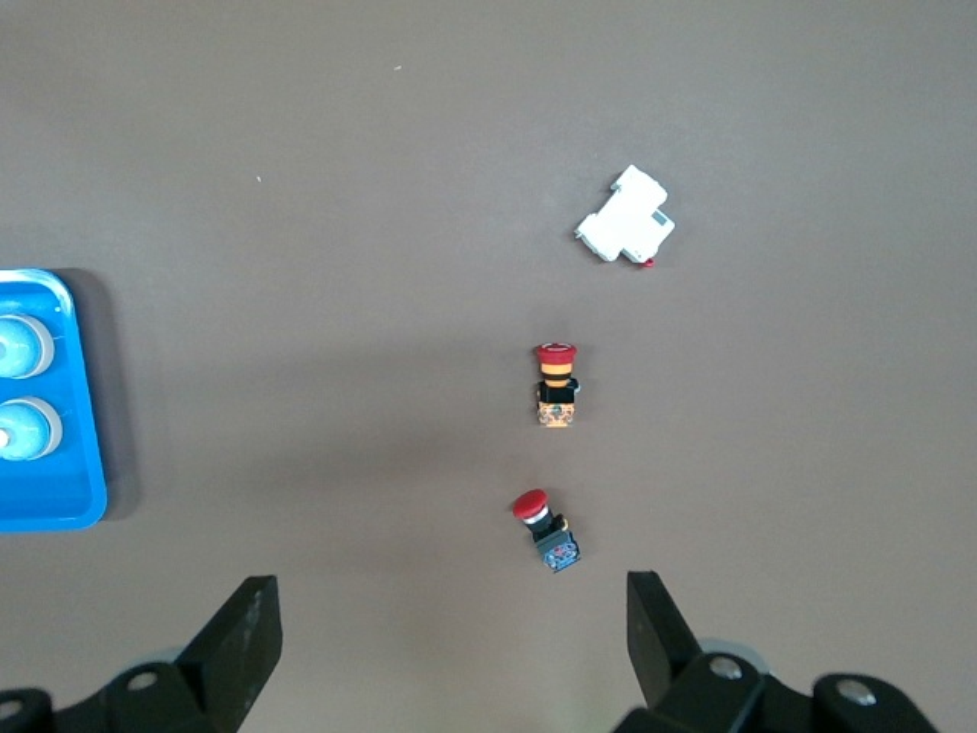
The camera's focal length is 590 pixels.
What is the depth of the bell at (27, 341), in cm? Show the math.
True span ≈ 5.8 cm
Edges: (27, 316), (27, 376)
Apparent span = 376 - 316 = 60 px
Depth = focal length * true span / apparent span = 590 * 5.8 / 60 = 57.0 cm
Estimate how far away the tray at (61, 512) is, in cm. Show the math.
True span ≈ 26.0 cm
Edges: (53, 275), (53, 530)
Apparent span = 530 - 275 = 255 px
Depth = focal length * true span / apparent span = 590 * 26.0 / 255 = 60.2 cm
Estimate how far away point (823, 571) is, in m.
0.613
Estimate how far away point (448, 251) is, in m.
0.567
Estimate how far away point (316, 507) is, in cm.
61.8
